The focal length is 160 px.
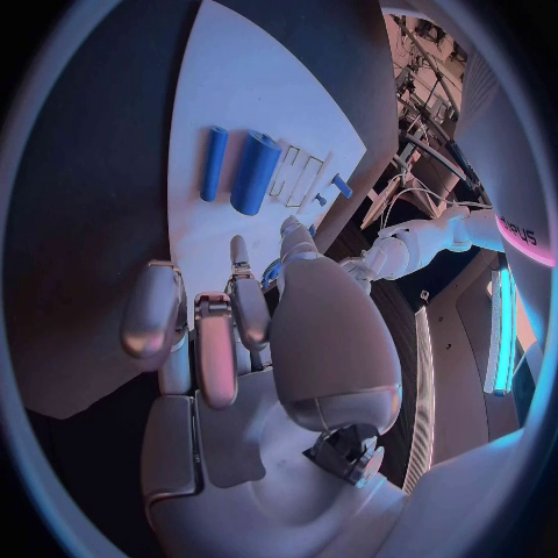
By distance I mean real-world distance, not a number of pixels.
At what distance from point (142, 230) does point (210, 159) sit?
0.261 ft

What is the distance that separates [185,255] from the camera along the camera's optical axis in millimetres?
162

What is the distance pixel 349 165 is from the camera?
0.284 meters

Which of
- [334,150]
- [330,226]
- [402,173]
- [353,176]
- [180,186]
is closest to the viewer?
[180,186]

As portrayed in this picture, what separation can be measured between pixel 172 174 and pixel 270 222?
0.168 meters

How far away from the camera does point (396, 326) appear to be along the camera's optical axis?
1647 mm

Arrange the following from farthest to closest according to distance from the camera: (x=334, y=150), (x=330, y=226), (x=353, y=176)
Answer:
(x=330, y=226) → (x=353, y=176) → (x=334, y=150)

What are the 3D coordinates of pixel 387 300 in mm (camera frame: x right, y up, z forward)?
(1529, -240, 1776)

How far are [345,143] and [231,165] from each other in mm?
217

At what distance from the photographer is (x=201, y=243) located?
169 millimetres

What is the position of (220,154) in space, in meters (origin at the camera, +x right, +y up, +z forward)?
(-0.040, 0.073, 0.097)

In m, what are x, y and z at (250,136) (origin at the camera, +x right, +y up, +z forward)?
(-0.020, 0.094, 0.108)

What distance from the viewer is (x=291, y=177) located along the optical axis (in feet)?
0.583

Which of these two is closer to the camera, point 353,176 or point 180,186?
point 180,186

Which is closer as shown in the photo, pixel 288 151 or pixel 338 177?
pixel 288 151

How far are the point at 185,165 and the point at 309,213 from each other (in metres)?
0.260

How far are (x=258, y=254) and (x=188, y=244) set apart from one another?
0.152m

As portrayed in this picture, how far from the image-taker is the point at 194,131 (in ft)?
0.277

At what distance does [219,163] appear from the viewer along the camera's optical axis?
102mm

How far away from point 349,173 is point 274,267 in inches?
10.17

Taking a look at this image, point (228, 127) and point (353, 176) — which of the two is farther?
point (353, 176)

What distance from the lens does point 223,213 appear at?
0.164 m

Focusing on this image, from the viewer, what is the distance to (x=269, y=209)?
0.720 feet
